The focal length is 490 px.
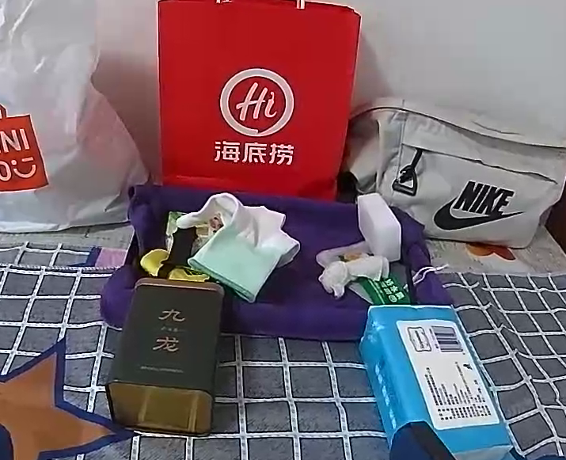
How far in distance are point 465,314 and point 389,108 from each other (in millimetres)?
268

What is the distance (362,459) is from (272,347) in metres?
0.138

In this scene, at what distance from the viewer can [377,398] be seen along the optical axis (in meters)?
0.409

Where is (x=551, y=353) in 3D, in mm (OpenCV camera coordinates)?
(321, 131, 499)

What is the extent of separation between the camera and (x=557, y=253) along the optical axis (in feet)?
2.310

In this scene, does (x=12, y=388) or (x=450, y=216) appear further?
(x=450, y=216)

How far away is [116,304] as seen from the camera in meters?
0.426

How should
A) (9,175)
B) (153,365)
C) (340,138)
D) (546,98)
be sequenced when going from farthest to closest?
(546,98), (340,138), (9,175), (153,365)

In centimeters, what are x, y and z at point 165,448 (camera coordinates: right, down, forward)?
(-8.7, 16.7, 33.9)

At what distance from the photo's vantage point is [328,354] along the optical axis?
0.450 meters

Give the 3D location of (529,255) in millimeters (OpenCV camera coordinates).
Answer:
(378, 27, 678)

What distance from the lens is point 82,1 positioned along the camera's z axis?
41.6 centimetres

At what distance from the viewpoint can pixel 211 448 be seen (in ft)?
1.132

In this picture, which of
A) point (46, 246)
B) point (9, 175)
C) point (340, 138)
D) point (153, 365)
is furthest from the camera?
point (340, 138)

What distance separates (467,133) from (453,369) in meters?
0.350

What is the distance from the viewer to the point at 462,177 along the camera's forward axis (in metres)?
0.614

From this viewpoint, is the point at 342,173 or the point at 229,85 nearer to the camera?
the point at 229,85

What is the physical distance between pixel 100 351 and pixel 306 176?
0.332 metres

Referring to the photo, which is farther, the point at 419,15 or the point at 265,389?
the point at 419,15

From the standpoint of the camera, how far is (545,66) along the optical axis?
2.274ft

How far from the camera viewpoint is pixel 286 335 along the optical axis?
45.5 cm

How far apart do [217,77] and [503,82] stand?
46.5 centimetres

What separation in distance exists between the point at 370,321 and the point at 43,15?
0.417 metres
